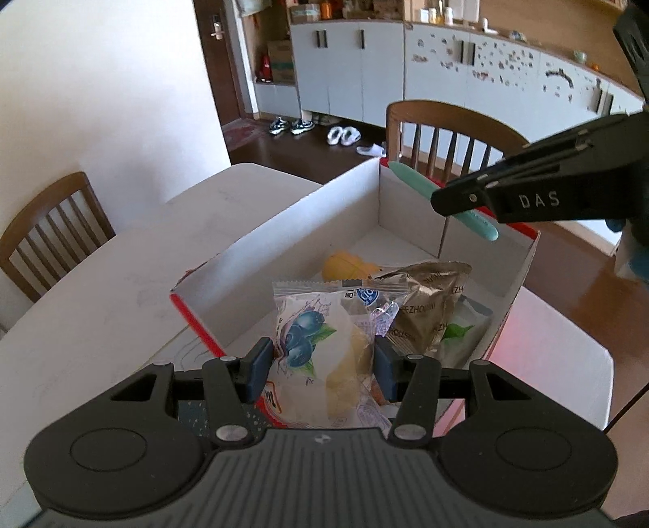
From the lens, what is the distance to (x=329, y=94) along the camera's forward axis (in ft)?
6.959

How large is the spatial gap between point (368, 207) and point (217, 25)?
299.4 cm

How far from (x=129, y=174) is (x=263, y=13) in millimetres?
2283

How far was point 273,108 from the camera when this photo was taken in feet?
8.697

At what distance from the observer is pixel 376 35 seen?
1.511m

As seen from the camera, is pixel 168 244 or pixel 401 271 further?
pixel 168 244

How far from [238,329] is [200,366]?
0.062 metres

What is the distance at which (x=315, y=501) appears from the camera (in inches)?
1.60

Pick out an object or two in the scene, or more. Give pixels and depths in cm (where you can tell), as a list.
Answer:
- white table (122, 276): 40.8 cm
- clear blueberry bread packet (325, 358)
- gold foil pouch (430, 305): 25.0 cm

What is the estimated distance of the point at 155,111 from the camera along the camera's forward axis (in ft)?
3.028

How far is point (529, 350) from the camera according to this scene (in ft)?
0.906

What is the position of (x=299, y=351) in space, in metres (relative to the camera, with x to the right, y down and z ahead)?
(-0.009, 0.035, 0.131)

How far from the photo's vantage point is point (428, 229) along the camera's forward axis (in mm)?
358

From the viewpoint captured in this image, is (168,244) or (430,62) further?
(430,62)

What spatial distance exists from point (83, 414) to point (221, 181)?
56.5cm

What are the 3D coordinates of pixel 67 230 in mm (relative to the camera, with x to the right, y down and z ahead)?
(-931, -148, 816)

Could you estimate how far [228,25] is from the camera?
2104mm

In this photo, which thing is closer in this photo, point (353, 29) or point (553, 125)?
point (553, 125)
